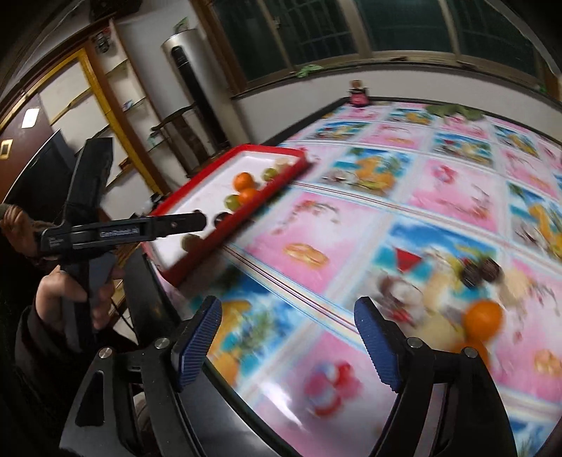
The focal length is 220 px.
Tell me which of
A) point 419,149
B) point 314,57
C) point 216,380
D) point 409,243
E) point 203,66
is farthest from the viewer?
point 203,66

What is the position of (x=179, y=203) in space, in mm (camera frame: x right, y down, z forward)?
(-225, -81, 410)

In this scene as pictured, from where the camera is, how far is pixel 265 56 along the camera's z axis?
139.0cm

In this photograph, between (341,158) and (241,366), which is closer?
(241,366)

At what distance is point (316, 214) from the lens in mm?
271

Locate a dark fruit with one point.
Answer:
(490,269)

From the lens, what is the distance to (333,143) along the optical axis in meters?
0.407

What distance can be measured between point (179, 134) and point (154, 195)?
0.583 metres

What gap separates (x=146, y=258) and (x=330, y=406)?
1.244 ft

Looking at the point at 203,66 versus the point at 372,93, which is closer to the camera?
the point at 372,93

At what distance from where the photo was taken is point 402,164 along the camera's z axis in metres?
0.286

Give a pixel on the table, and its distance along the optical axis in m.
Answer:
(439, 183), 0.233 m

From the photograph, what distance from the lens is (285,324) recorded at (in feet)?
0.601

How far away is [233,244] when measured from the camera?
0.285m

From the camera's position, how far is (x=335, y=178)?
0.317 meters

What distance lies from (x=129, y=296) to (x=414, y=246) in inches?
16.30

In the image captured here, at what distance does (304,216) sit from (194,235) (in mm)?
155

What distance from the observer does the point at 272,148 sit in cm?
39.9

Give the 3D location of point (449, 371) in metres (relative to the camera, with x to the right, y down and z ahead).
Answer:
(0.062, 0.049, 0.054)
